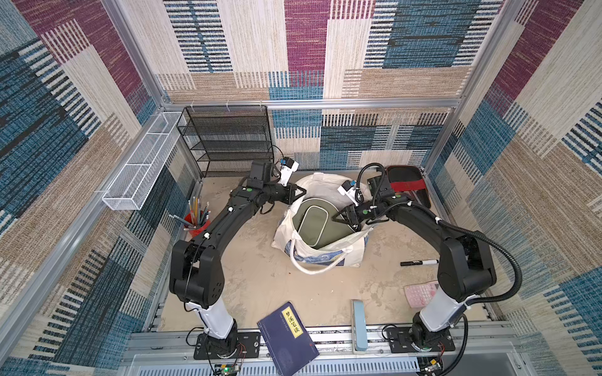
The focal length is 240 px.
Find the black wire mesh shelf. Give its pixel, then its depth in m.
(236, 137), 1.117 m
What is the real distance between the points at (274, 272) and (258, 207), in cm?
36.1
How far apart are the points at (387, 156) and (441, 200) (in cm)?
33.3
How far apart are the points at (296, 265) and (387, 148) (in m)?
0.744
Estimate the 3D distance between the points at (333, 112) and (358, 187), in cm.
40.0
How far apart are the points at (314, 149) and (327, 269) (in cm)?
61.1
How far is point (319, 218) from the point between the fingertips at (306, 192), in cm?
10.6
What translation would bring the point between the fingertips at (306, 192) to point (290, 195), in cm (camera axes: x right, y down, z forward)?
-4.9, 1.0, -9.5
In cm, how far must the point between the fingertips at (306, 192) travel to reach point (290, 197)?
10.9
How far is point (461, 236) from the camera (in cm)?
50.8
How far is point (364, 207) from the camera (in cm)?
77.7
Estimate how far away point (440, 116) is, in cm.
103.8
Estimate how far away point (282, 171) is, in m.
0.769
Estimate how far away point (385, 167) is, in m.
1.245
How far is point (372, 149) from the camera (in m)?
1.177
